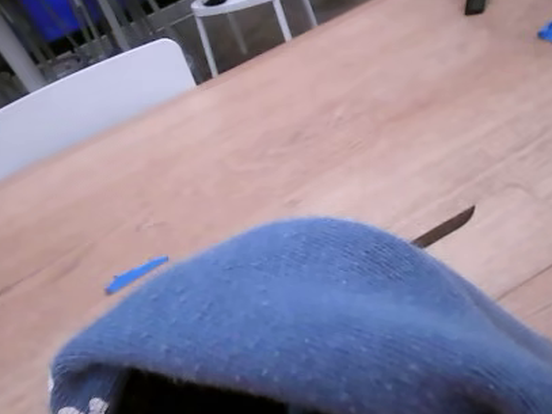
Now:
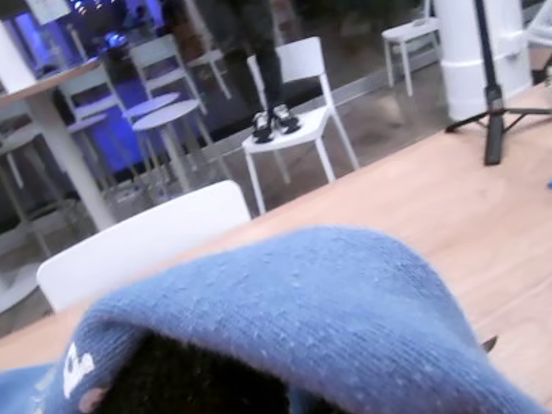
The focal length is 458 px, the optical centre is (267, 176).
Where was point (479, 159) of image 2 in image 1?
[458, 8]
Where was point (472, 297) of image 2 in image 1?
[447, 164]
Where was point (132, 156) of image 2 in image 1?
[68, 24]
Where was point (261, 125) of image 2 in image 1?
out of view
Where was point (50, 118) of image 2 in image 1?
out of view
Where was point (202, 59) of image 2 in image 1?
out of view
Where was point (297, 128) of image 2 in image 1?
out of view
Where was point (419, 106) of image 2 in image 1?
out of view
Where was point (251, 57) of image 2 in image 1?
out of view
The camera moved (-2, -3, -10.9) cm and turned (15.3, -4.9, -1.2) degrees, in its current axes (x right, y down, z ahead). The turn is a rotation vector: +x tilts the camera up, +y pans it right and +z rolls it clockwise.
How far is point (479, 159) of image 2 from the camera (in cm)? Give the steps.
Match in image 1: (458, 8)
Lens distortion: small
With the camera's turn undone = (458, 8) rotated by (-15.3, 4.9, 1.2) degrees = (495, 138)
Shift in y = 138 − 159 = -21 px
Pixels from centre = 138 − 176 = -38 px
Depth = (focal length × move down − pixels from centre × move ahead) / shift = (458 × (-3) − (-38) × (-10.9)) / (-21) = (-1374 − 414.2) / (-21) = -1788.2 / (-21) = 85.2 cm
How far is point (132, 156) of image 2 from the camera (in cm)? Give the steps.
Match in image 1: (68, 24)
Lens distortion: small
With the camera's turn undone = (68, 24) rotated by (-15.3, 4.9, 1.2) degrees = (123, 151)
Shift in x = 123 − 132 = -9 px, too small to triangulate
Estimated depth ≈ 379.7 cm
